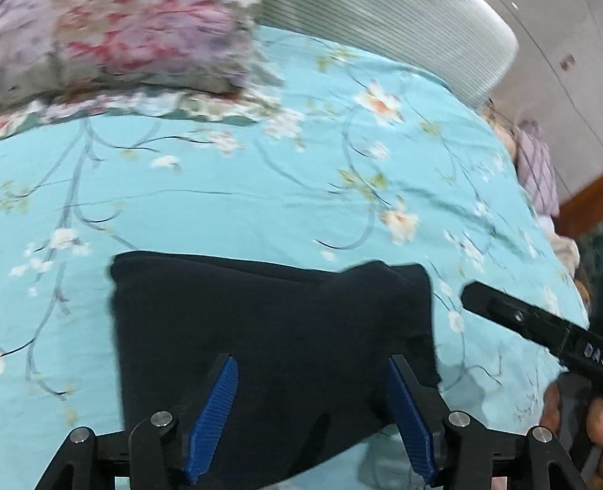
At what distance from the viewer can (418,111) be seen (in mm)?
514

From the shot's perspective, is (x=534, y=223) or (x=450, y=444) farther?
(x=534, y=223)

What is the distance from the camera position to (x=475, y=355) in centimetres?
29.8

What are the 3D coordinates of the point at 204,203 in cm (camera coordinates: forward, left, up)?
(27.5, 9.2, 4.0)

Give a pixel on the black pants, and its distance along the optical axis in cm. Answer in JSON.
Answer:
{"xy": [268, 334], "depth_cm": 18.2}

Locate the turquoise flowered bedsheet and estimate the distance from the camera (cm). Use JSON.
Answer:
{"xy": [219, 188], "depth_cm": 29.2}

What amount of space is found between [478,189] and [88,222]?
1.944 ft

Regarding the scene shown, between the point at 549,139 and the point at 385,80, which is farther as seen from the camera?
the point at 549,139

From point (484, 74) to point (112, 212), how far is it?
0.906 meters

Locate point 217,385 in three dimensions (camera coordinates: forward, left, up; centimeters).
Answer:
(8.9, 2.8, -4.6)

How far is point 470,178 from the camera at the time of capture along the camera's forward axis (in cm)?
49.9

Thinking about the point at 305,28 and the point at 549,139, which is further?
the point at 549,139

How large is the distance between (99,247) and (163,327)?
113 millimetres

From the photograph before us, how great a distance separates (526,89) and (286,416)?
162.5cm

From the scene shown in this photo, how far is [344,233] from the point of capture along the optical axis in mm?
322

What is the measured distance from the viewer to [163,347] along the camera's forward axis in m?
0.155

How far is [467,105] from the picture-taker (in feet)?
2.314

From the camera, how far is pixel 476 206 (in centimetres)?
45.6

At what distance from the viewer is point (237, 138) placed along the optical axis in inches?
13.34
